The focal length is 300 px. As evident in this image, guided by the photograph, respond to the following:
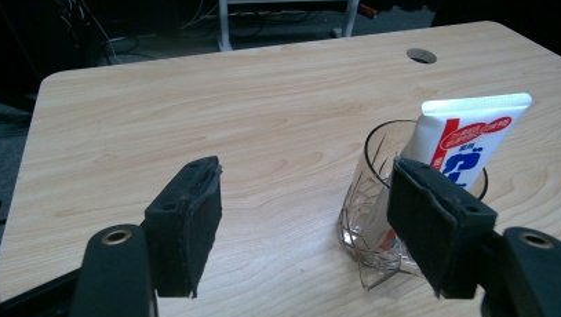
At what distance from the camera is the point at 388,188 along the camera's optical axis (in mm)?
174

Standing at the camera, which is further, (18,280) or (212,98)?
(212,98)

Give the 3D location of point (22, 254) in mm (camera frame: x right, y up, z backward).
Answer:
(-204, -76, -232)

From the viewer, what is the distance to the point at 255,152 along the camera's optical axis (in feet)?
1.059

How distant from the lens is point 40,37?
1.160 m

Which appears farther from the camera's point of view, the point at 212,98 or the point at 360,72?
the point at 360,72

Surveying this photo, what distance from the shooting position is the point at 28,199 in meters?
0.265

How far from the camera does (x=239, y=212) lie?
0.894ft

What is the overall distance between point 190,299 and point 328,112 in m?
0.259

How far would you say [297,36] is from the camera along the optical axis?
186.3 cm

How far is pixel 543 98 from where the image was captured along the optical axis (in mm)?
431

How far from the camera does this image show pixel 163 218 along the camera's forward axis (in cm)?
6.8

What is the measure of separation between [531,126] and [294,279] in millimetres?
374

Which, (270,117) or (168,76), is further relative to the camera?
(168,76)

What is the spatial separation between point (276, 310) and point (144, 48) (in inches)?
68.94

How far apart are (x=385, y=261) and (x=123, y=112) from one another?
320 mm

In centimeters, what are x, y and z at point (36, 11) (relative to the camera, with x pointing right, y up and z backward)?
(-94.1, 56.6, -114.1)

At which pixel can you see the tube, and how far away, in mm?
[461, 146], 151 mm

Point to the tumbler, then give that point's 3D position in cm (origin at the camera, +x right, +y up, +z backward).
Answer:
(367,214), at (6.0, -3.9, -20.6)
